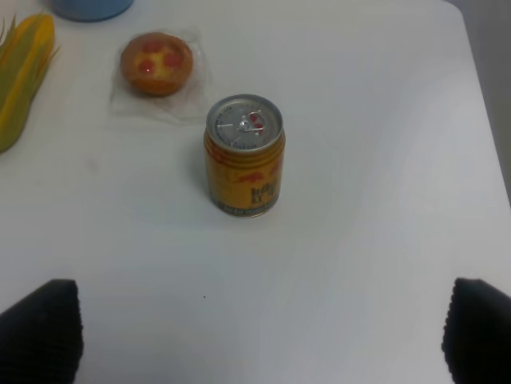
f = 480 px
I'm about to grab the upright can. How wide is it? (Unit: metres)
0.062 metres.
Say the depth of the upright can. (Unit: metres)
0.359 metres.
I need the length of the upright can. (Unit: metres)
0.104 metres.
